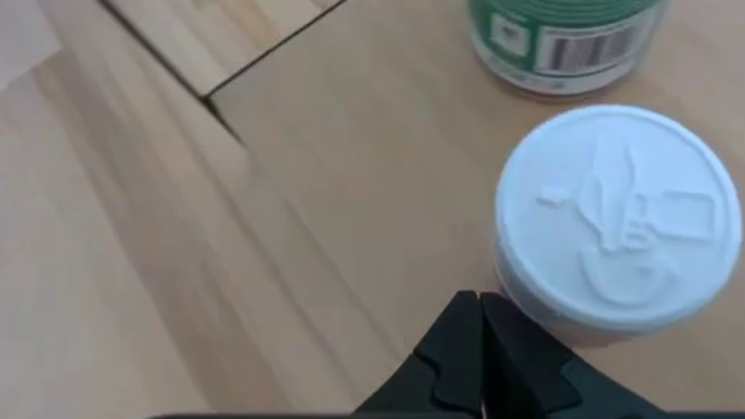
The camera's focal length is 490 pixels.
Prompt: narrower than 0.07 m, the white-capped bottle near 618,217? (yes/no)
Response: yes

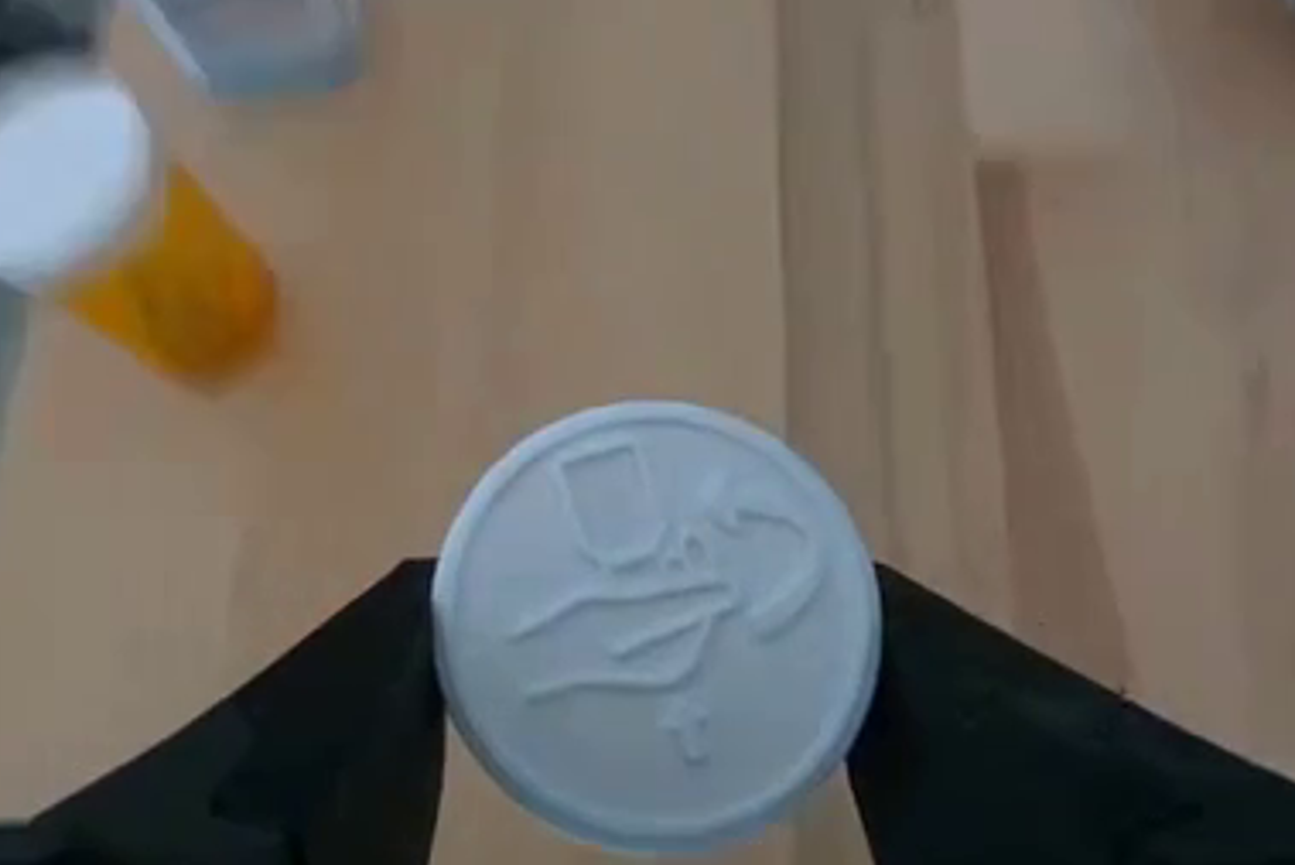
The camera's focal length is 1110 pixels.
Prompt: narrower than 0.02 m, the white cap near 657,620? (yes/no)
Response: no

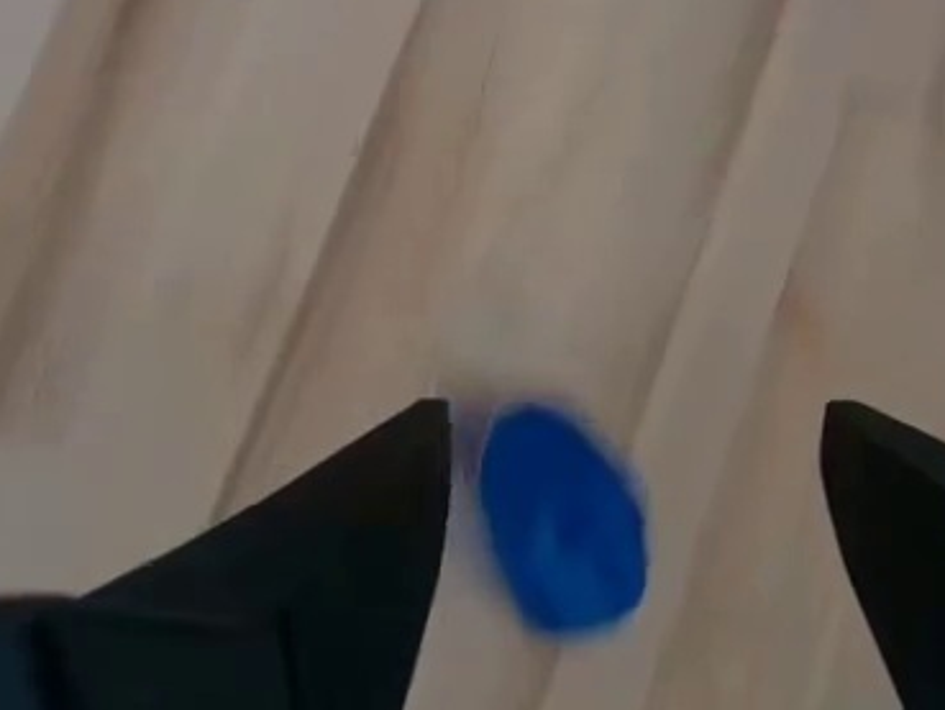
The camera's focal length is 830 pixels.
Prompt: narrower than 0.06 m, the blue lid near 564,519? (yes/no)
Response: yes

